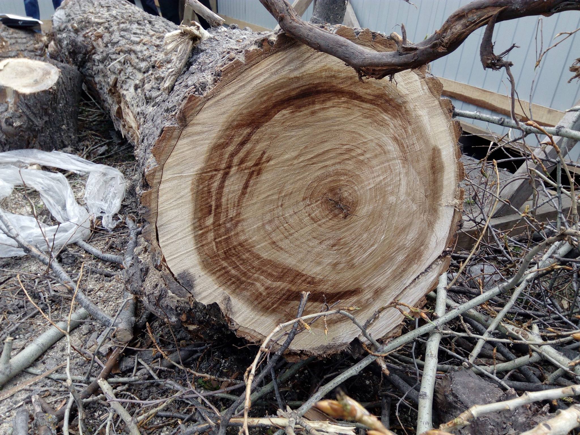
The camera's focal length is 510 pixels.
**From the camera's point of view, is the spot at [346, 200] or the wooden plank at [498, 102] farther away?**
the wooden plank at [498, 102]

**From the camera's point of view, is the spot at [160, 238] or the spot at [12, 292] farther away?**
the spot at [12, 292]

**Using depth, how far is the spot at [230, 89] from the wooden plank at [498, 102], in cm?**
132.6 cm

